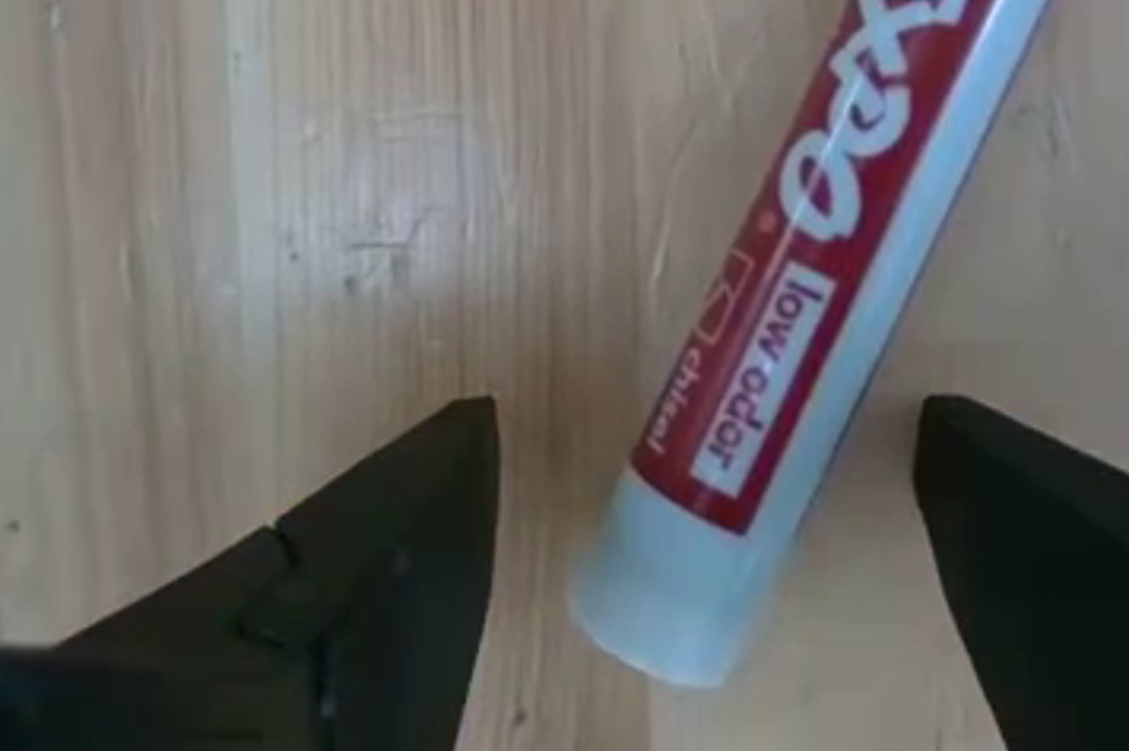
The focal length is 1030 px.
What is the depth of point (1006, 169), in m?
0.11
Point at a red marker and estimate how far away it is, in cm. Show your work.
Location: (841, 226)
Edge pixels: (797, 123), (952, 197)
Apparent size = √((952 - 797)² + (197 - 123)²) = 172 px
Physical size ≈ 1.6 cm
Depth = focal length · physical size / apparent size = 1030 · 1.6 / 172 = 9.6 cm
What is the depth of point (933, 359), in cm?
11.0
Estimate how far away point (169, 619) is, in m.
0.06
